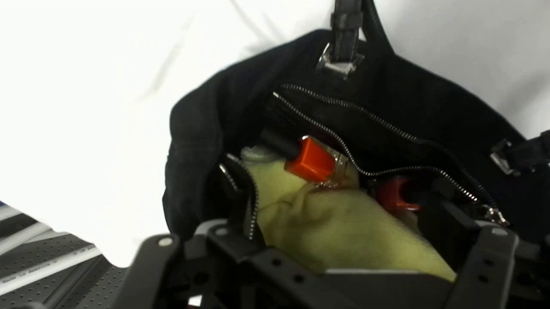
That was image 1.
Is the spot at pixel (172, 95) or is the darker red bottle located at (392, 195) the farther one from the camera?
spot at pixel (172, 95)
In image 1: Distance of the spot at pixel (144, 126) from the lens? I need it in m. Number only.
0.320
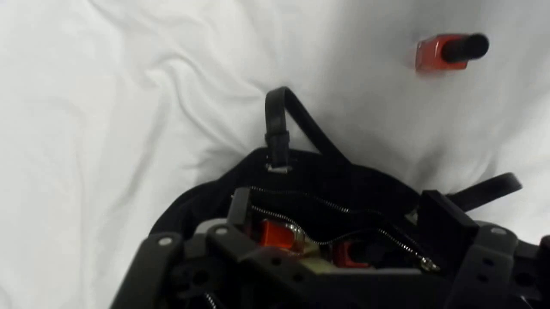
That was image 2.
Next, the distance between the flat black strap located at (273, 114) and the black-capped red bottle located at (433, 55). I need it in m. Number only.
0.145
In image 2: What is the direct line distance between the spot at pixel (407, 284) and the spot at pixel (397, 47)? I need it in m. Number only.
0.257
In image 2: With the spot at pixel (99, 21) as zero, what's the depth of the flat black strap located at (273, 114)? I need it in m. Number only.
-0.070
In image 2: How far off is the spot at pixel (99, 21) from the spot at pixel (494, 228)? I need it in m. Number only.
0.357
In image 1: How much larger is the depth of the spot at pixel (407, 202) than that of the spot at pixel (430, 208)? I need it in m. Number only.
0.091
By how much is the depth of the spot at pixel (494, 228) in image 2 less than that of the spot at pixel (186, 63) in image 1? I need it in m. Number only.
0.178
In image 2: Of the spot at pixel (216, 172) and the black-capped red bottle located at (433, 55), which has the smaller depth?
black-capped red bottle located at (433, 55)
